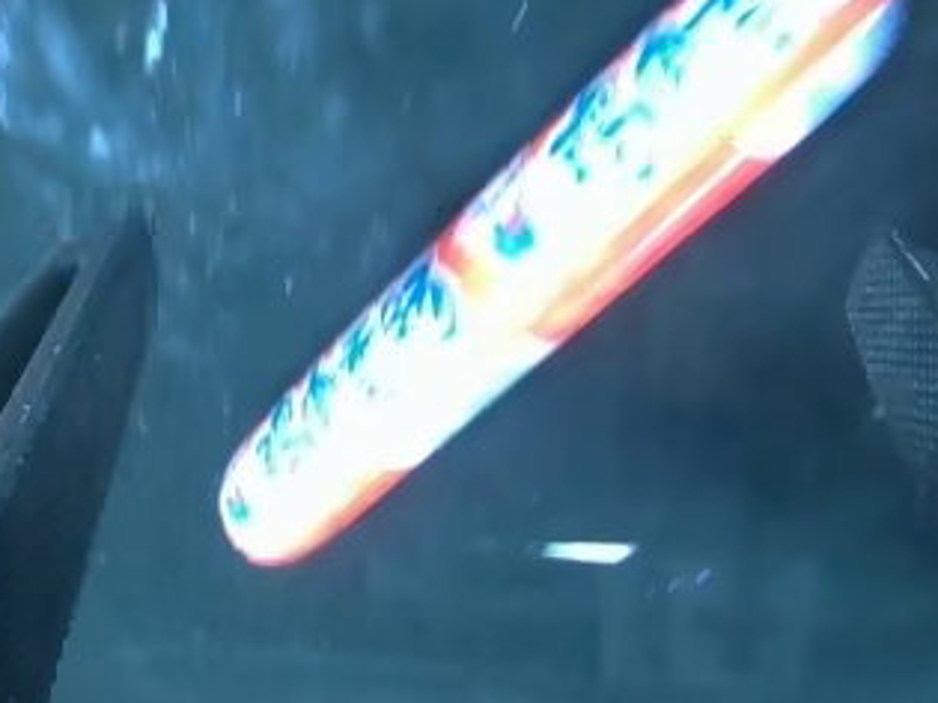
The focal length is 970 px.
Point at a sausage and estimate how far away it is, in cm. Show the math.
Pixel: (573, 221)
Edge pixels: (519, 152), (636, 279)
Size in the image = sqrt((636 - 519)**2 + (279 - 152)**2) = 173 px
Actual size ~ 2.8 cm
Depth = focal length * actual size / size in the image = 970 * 2.8 / 173 = 15.7 cm
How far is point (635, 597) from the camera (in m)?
0.234
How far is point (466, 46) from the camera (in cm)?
16.3
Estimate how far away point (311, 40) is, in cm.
16.7
